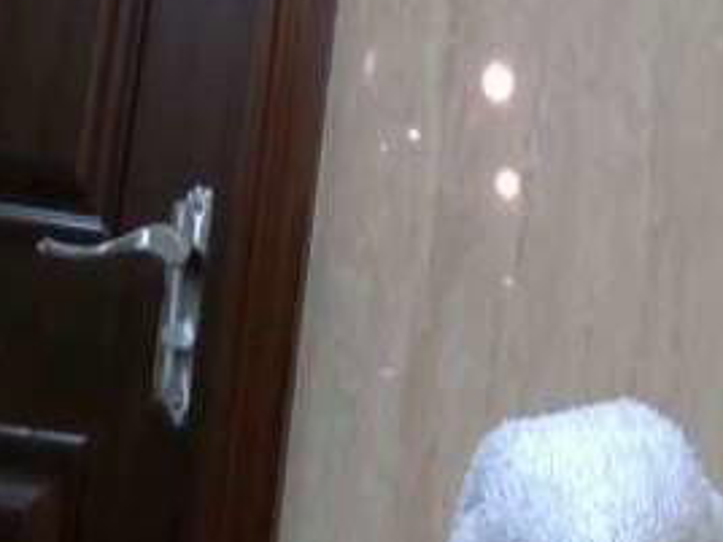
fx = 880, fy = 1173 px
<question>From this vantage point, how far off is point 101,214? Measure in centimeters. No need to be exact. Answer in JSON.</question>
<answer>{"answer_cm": 80}</answer>
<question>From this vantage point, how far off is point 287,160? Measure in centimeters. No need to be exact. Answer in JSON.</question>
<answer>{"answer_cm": 66}</answer>
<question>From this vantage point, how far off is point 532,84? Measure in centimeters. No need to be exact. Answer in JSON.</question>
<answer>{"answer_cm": 66}</answer>
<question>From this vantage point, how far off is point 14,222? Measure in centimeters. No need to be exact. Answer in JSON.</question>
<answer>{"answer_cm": 81}</answer>
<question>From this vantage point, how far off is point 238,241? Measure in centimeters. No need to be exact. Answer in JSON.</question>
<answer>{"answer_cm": 66}</answer>
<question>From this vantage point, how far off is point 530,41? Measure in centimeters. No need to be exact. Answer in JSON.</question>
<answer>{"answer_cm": 66}</answer>
